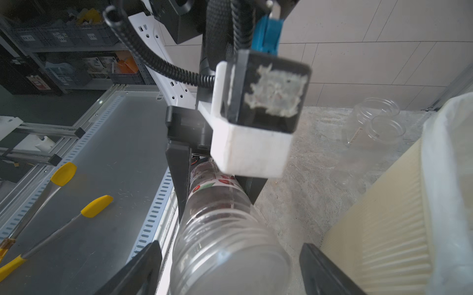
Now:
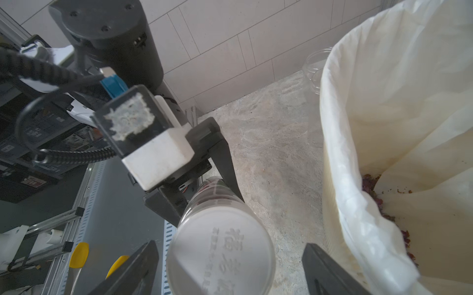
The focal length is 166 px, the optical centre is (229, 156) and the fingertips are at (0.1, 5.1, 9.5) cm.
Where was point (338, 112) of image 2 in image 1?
[454, 167]
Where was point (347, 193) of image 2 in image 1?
[462, 259]
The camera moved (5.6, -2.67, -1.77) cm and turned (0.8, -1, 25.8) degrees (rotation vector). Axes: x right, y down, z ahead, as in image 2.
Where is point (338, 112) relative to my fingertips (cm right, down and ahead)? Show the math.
Same point in image 1: (454, 167)
Lens distortion: small
With the camera's turn undone = (454, 167) rotated by (-0.8, 1, -25.8) degrees = (444, 68)
Shift in x = 444 - 338 = 106 px
Pixels from centre = 444 - 229 = 215 px
Depth = (focal length * move right - pixels from centre * move ahead) / shift = (166 * 5.6 - 215 * (-1.77)) / 106 = (929.6 - (-380.55)) / 106 = 1310.15 / 106 = 12.4 cm
Right of the camera ~ 8.2 cm
Down from the camera ~ -3.1 cm
From the fingertips = (right, down, depth) - fingertips = (8.2, -3.1, 12.4) - (0.1, 5.1, 9.5) = (8.1, -8.2, 2.9) cm
If I closed now, would that point be between the fingertips? no
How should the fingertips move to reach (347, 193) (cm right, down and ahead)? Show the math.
Same point in image 1: (462, 259)
Lens distortion: small
With the camera's turn undone = (462, 259) rotated by (-0.8, 1, -25.8) degrees = (495, 149)
Shift in x = 495 - 347 = 148 px
Pixels from centre = 495 - 229 = 266 px
Depth = (focal length * move right - pixels from centre * move ahead) / shift = (166 * 5.6 - 266 * (-1.77)) / 148 = (929.6 - (-470.82)) / 148 = 1400.42 / 148 = 9.5 cm
Right of the camera = (x - centre x) * depth / focal length = (347 - 229) * 9.5 / 166 = 6.8 cm
Down from the camera = (y - centre y) * depth / focal length = (193 - 156) * 9.5 / 166 = 2.1 cm
From the fingertips = (right, down, depth) - fingertips = (6.8, 2.1, 9.5) - (0.1, 5.1, 9.5) = (6.7, -3.0, 0.0) cm
If I closed now, would that point be between the fingertips? no
